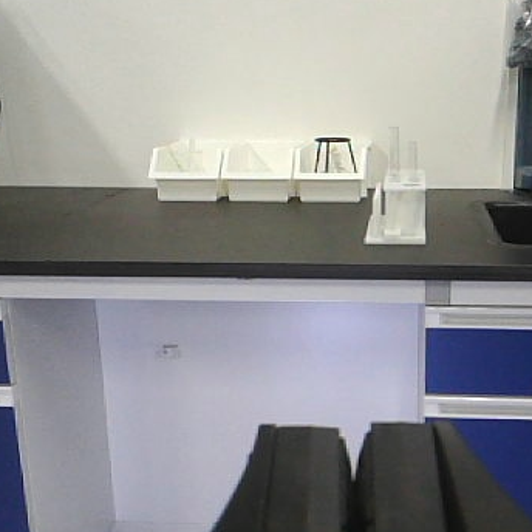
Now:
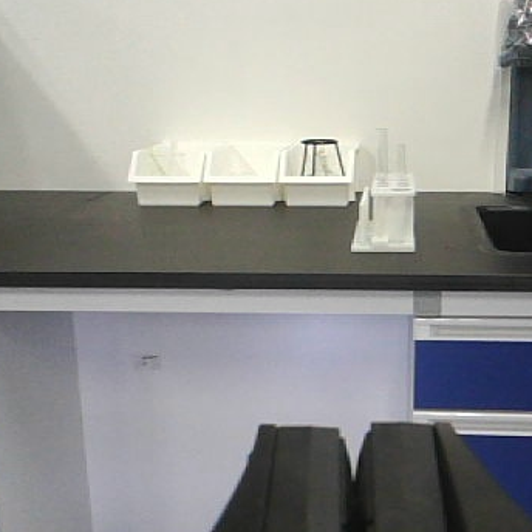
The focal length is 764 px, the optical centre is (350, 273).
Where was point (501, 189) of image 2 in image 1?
[509, 186]
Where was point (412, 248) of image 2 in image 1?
[423, 240]
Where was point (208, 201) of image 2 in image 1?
[224, 197]
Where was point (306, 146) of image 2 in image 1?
[320, 144]
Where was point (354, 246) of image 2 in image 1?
[367, 239]
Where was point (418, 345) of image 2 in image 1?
[429, 333]
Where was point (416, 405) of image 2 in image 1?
[427, 390]
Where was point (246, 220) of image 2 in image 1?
[263, 214]
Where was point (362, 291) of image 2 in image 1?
[376, 281]
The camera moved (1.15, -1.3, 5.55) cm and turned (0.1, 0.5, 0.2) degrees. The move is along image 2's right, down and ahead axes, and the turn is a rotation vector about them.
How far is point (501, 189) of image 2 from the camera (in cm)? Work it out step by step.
Same point in image 1: (509, 186)
Lens distortion: small
Corrected for the turn = (509, 186) rotated by (-0.1, -0.5, -0.2) degrees = (502, 187)
Disparity in y = 187 − 189 = -2 px, too small to triangulate
Depth ≈ 172.9 cm
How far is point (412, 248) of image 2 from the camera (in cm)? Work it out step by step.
Same point in image 1: (423, 240)
Lens distortion: small
Corrected for the turn = (423, 240) rotated by (-0.1, -0.5, -0.2) degrees = (416, 241)
Disparity in y = 241 − 248 = -7 px, too small to triangulate
Depth ≈ 116.9 cm
